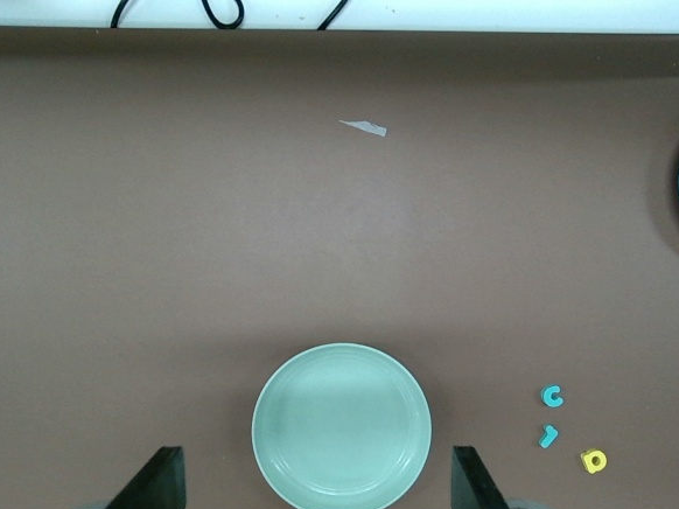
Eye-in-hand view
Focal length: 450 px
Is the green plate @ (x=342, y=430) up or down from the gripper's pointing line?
Down.
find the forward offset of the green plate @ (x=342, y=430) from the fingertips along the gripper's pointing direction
Approx. 0.343m.
